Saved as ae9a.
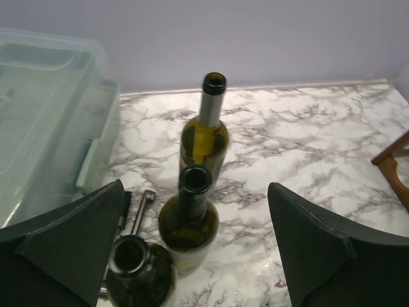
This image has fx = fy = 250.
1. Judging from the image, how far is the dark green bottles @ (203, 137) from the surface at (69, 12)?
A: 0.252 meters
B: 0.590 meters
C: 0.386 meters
C
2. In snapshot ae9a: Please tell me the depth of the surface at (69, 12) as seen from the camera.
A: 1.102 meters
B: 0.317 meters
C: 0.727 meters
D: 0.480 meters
D
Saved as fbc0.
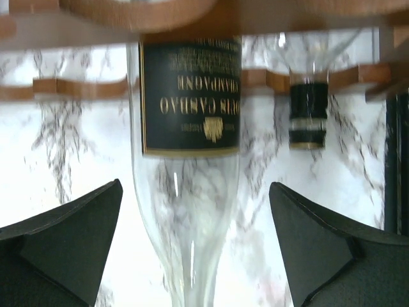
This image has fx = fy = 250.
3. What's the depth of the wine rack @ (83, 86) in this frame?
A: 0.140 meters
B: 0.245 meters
B
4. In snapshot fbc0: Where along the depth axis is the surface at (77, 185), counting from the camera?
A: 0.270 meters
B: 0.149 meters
A
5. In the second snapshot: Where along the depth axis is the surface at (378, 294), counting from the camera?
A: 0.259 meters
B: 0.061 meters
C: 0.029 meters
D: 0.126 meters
B
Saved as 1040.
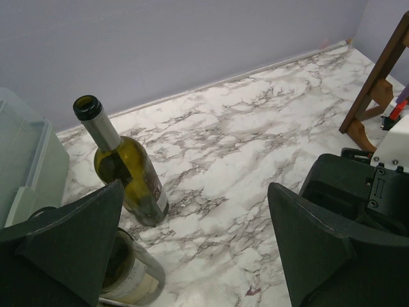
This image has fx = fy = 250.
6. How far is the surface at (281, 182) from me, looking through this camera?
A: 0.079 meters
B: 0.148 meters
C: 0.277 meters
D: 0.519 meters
D
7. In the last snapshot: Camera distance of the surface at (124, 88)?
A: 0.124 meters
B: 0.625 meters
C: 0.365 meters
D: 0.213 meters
B
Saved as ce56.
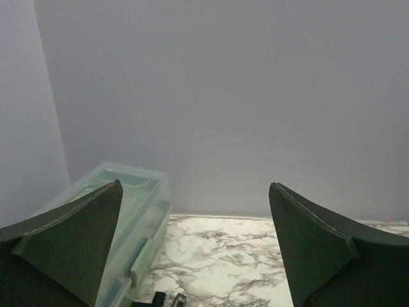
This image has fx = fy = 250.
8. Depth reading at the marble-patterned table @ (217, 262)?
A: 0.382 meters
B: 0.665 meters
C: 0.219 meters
B
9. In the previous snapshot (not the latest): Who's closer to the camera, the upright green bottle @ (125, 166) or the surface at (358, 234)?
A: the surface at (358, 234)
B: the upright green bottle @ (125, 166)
A
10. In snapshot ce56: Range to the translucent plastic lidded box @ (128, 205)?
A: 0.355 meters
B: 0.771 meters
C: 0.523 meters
C
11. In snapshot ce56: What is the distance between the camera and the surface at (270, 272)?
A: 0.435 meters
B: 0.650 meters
B
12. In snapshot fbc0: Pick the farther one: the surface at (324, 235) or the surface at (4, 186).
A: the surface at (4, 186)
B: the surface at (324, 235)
A
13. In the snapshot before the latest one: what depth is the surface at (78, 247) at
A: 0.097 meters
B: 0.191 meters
A
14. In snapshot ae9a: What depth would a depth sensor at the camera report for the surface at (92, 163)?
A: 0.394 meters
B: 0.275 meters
A
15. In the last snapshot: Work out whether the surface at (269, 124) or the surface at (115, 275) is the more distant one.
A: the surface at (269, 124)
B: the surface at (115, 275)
A
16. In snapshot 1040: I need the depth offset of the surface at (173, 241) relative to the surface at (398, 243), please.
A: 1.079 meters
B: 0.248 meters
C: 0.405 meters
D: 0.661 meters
C
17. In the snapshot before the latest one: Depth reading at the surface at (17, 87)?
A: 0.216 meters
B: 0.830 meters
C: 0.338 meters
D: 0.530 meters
D
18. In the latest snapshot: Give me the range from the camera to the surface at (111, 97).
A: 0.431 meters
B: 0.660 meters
B
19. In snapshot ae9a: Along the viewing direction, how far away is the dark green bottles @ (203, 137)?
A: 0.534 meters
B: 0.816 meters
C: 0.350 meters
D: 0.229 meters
C
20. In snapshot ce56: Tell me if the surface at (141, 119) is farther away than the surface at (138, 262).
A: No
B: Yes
B
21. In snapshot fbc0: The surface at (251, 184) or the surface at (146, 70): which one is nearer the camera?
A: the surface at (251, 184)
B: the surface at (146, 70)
B
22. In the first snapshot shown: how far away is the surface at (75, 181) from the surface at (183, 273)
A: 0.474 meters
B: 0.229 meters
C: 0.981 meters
B
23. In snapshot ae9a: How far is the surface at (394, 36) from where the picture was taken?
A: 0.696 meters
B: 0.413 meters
A
